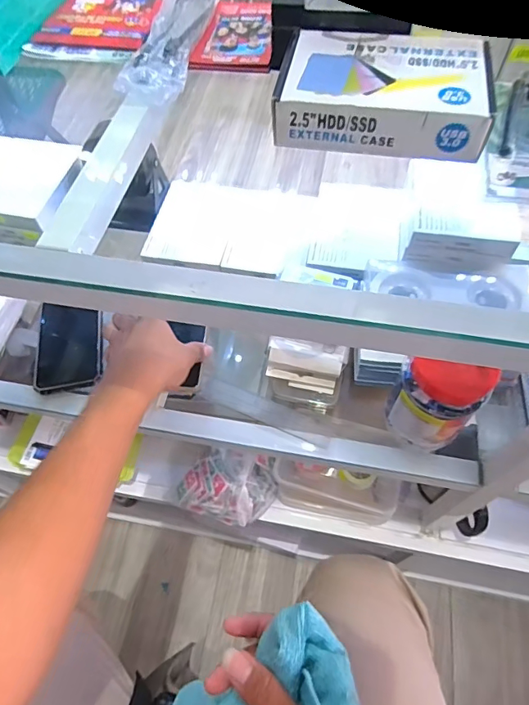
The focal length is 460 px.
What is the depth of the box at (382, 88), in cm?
35.0
